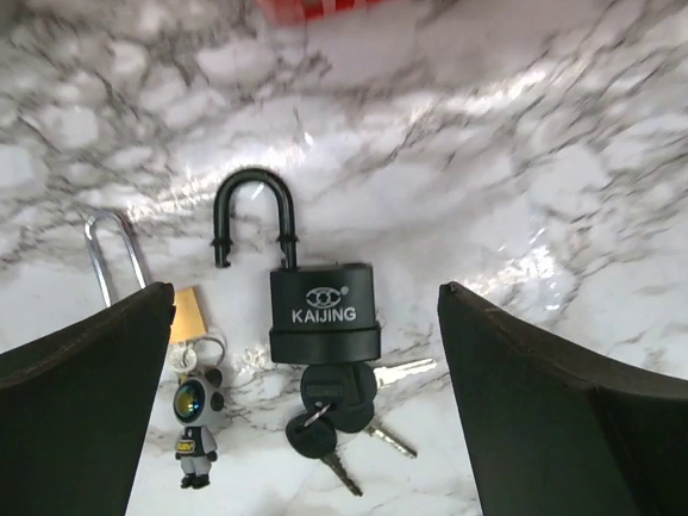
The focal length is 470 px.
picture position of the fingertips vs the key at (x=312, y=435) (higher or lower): higher
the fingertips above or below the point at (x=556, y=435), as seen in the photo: above
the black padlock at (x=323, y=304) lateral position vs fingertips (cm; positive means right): +0.6
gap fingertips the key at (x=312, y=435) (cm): 14.3
